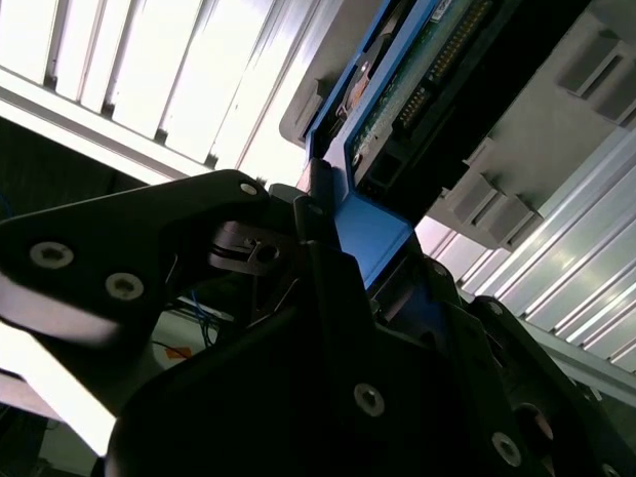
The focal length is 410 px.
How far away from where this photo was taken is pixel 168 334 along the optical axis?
4.493ft

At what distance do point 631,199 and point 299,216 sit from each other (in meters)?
0.328

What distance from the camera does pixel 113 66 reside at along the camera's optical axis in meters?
0.273

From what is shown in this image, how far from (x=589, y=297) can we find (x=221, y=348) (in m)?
0.404

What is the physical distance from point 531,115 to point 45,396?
0.305 metres

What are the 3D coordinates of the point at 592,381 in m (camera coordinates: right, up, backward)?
(0.295, -0.153, -0.431)

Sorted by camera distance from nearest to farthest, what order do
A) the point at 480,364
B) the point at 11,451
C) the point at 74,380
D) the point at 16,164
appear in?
the point at 74,380, the point at 480,364, the point at 16,164, the point at 11,451

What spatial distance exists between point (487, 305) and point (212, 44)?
23.8cm

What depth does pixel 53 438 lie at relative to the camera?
5.940 ft

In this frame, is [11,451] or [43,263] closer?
[43,263]

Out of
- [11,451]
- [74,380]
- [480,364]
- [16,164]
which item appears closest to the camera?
[74,380]

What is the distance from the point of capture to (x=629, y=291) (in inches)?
14.39

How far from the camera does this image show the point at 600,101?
269 mm

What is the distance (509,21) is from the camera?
98 millimetres

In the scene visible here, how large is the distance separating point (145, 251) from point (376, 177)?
0.237 feet

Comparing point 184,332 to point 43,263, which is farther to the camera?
point 184,332

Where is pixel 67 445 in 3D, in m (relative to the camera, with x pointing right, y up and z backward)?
(-1.120, -0.926, -1.812)

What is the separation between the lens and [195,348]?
1381 millimetres

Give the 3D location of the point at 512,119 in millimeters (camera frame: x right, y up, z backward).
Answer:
(135, 83, -278)

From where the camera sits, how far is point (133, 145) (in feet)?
0.994

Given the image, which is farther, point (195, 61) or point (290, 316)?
point (195, 61)

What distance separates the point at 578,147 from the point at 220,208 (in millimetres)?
292

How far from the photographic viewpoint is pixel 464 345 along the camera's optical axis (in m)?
0.089
